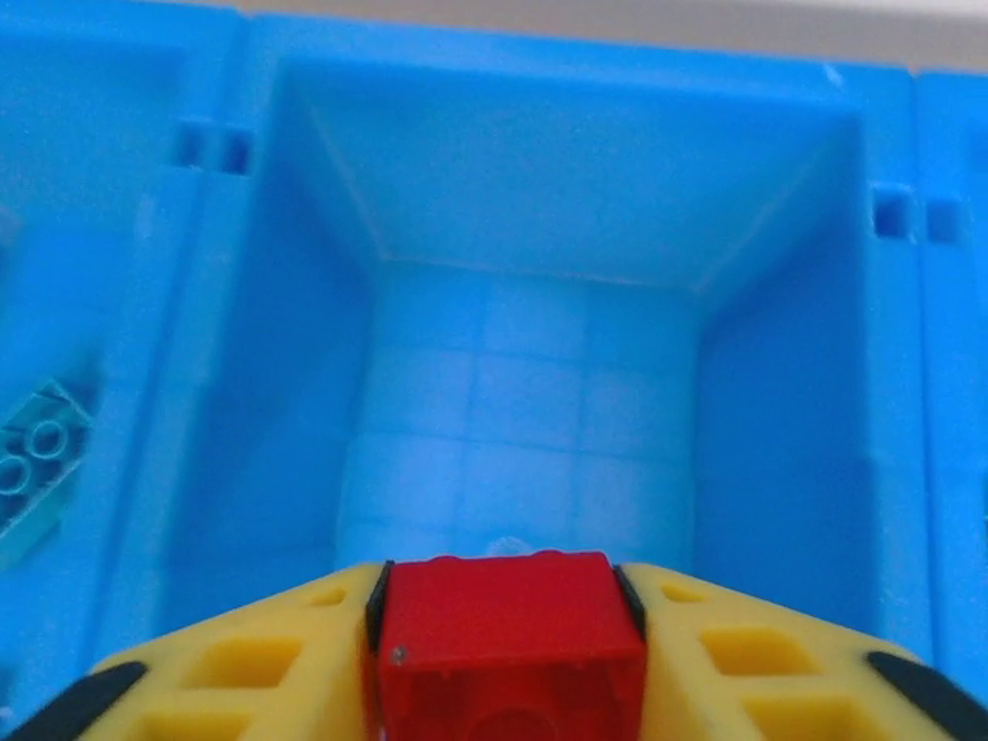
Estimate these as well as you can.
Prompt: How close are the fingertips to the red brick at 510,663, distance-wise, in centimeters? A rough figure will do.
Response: Around 2 centimeters

